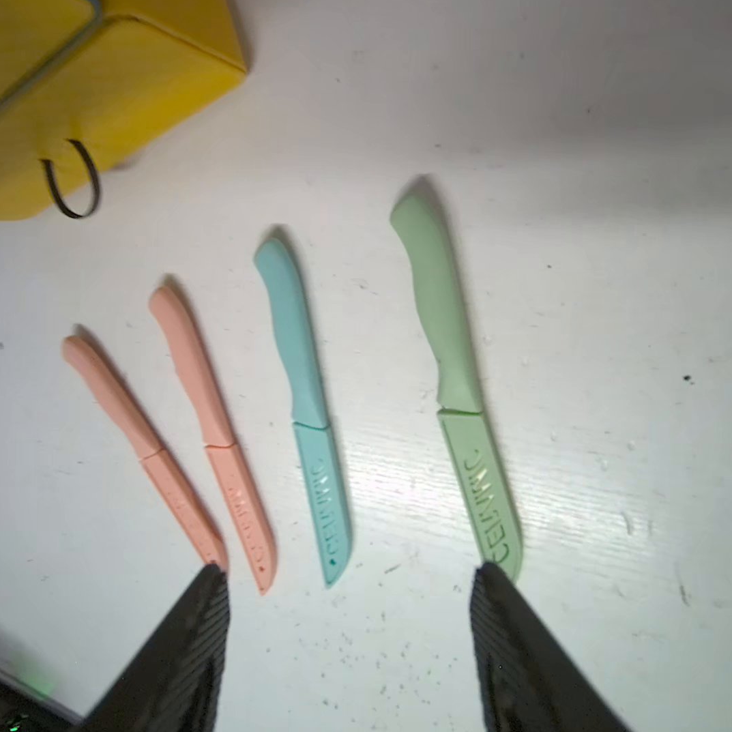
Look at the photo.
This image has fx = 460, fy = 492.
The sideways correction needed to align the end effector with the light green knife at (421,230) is 3.1 centimeters to the right.
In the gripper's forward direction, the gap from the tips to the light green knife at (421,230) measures 12.3 centimeters.
